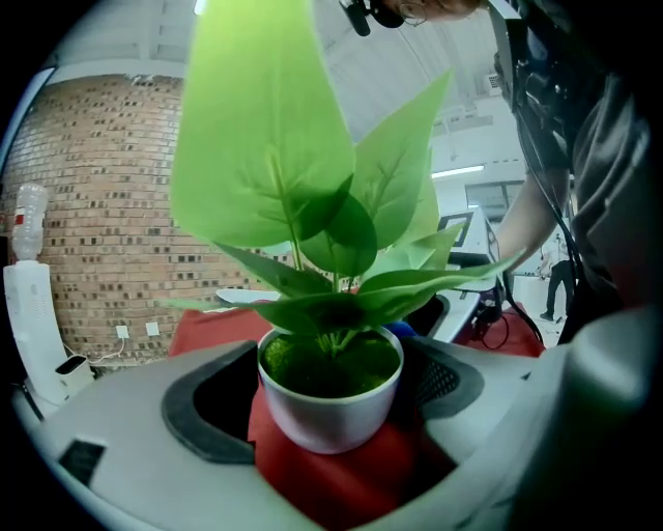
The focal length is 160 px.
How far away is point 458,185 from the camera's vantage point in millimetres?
3229

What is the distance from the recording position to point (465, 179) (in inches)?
122.92

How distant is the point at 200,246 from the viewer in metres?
1.00

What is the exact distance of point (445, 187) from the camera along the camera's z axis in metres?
3.41

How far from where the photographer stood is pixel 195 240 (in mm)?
970

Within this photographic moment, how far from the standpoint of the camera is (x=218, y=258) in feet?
3.60

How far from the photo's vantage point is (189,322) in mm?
257
